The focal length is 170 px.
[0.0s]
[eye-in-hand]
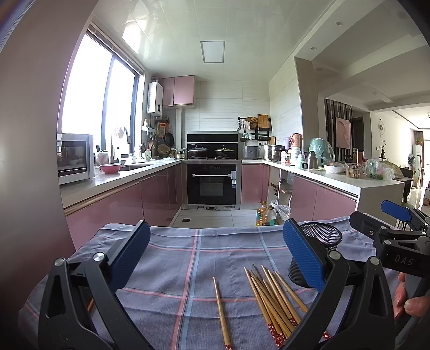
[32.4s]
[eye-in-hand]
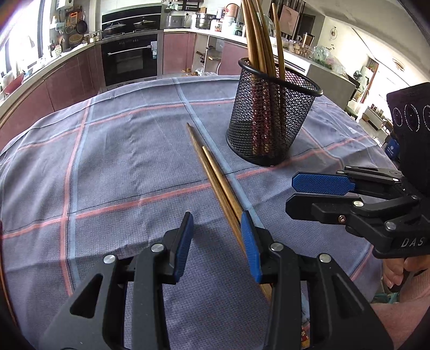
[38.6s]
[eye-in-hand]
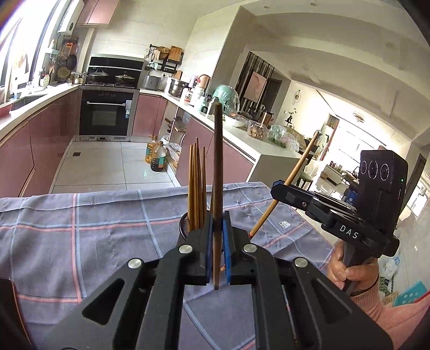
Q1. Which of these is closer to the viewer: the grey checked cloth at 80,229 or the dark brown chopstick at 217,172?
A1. The dark brown chopstick.

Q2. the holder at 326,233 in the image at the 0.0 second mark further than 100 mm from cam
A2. Yes.

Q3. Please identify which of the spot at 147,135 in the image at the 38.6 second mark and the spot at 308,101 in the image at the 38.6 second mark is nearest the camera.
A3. The spot at 147,135 in the image at the 38.6 second mark.

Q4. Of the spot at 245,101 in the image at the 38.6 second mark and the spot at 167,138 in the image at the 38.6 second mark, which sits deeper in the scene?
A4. The spot at 245,101 in the image at the 38.6 second mark.

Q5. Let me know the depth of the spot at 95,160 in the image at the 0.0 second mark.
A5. 1207 mm.

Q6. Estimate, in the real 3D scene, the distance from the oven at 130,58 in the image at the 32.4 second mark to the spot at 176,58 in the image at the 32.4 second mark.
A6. 640 mm.

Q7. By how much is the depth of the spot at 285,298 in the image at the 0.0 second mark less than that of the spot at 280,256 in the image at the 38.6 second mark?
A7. 159 mm.

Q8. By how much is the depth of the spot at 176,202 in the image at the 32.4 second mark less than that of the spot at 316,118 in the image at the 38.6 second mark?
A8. 5019 mm.

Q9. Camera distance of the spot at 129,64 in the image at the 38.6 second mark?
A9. 1818 mm.

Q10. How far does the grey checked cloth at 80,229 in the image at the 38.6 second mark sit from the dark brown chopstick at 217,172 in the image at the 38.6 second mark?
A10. 315 mm.

